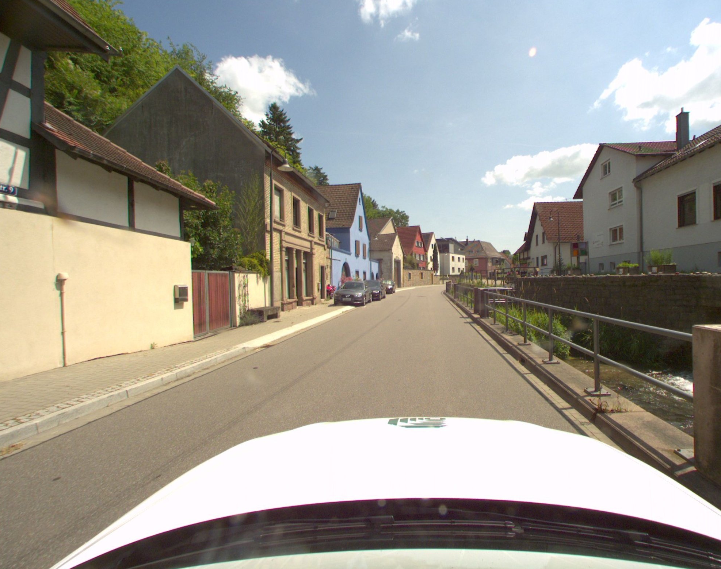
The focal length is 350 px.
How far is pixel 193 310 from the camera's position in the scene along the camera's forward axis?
1071 cm

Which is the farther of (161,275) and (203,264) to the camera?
(203,264)

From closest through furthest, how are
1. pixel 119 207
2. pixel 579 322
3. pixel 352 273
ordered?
pixel 119 207 → pixel 579 322 → pixel 352 273

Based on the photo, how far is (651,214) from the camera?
19.8 meters

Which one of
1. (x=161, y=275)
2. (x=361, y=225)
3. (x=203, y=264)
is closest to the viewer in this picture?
(x=161, y=275)

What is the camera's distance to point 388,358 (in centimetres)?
727

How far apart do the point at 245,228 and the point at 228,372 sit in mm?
10160

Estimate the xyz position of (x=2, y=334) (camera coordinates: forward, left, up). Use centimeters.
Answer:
(582, 497, -70)

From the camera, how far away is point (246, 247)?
1584 centimetres

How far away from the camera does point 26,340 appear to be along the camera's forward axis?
615 cm

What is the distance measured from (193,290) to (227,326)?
7.68 feet

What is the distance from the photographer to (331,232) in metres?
34.9

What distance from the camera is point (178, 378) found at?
6343mm

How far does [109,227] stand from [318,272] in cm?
1614

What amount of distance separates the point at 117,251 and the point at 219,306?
4.63 metres

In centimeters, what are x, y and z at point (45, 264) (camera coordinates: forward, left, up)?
(647, 494, 31)

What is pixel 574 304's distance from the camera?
10.3 m

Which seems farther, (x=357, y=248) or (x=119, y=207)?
(x=357, y=248)

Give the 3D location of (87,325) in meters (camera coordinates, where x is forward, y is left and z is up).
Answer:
(7.18, 4.81, -0.73)

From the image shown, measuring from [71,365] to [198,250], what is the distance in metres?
4.85

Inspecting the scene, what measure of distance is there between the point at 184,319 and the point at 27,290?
157 inches

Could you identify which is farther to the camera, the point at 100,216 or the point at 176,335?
the point at 176,335

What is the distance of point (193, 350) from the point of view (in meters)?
8.38
